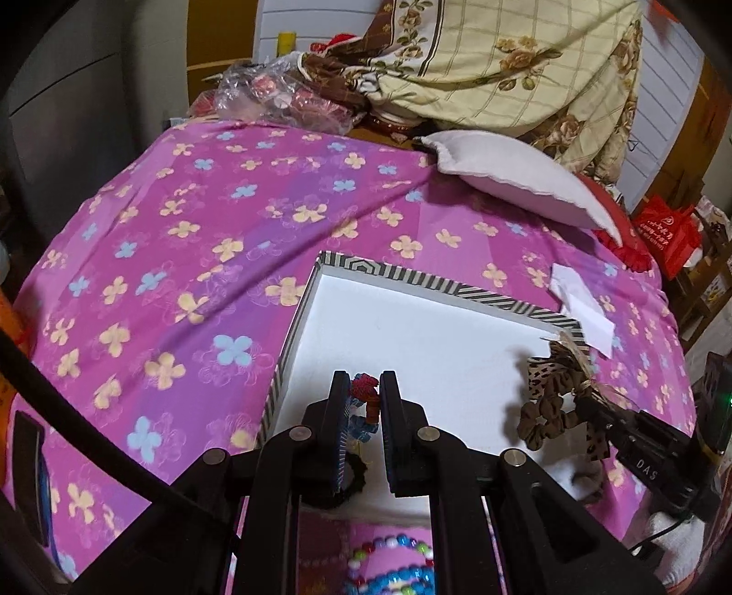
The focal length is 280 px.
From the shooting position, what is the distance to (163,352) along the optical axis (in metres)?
0.214

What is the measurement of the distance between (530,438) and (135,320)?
406 millimetres

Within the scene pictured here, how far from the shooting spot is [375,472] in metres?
0.198

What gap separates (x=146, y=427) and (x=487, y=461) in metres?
0.263

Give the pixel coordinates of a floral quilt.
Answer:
(503, 59)

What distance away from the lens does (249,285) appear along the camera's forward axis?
27.3 centimetres

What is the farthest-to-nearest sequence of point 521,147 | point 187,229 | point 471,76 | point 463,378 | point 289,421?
point 471,76 > point 521,147 > point 187,229 > point 463,378 > point 289,421

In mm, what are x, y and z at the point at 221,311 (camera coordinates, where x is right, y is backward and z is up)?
(-145, -255, -4)

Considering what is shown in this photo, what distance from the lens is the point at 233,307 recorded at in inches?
10.30

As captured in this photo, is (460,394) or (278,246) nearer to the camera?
(460,394)

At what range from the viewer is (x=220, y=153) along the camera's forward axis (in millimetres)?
425

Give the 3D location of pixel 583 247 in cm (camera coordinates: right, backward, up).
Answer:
(46.1, -45.7, 12.6)

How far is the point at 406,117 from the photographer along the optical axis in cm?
62.5

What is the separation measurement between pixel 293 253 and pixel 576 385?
31.8 cm

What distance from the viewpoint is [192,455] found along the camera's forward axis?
177 millimetres

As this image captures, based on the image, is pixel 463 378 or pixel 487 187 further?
pixel 487 187

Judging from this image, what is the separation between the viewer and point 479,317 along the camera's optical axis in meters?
0.304

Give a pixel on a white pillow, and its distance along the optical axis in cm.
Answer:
(517, 179), 36.4 cm

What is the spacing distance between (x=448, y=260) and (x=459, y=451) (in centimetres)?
31.7

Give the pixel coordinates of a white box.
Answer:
[439,288]

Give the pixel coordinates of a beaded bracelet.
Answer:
(394, 567)
